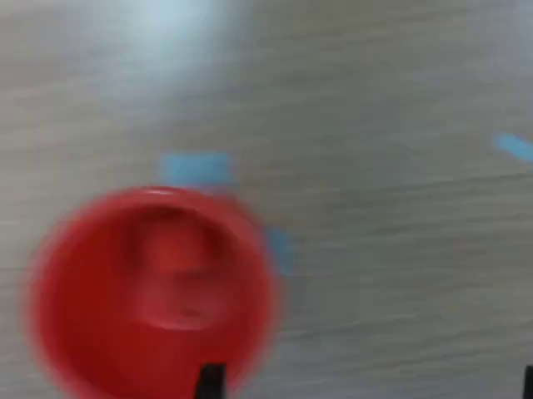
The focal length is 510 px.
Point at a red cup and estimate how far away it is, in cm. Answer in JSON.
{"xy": [128, 320], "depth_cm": 24.6}
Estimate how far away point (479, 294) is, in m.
0.268
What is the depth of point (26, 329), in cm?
28.2
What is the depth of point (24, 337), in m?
0.282
